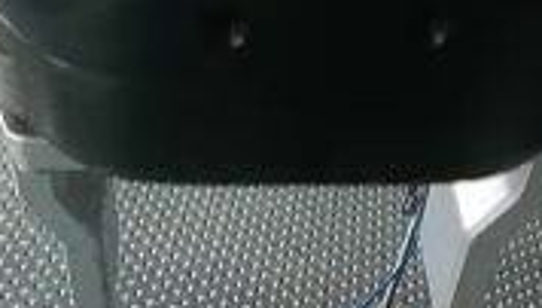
(1) Estimate the distance between the camera and the surface at 165,254.
Solution: 80.9 centimeters from the camera.
(2) Find the depth of the surface at 519,282.
Solution: 87.0 centimeters.
(3) I'd like the distance from the camera to the surface at 132,288.
Solution: 76.1 centimeters from the camera.
(4) Would you say the surface at 196,208 lies more than 110 centimeters from where the camera is?
Solution: no
(5) What's the depth of the surface at 35,251 in this frame?
Solution: Maybe 77.8 centimeters.
(6) What is the distance between the camera and the surface at 385,254?
Solution: Roughly 87.0 centimeters from the viewpoint.
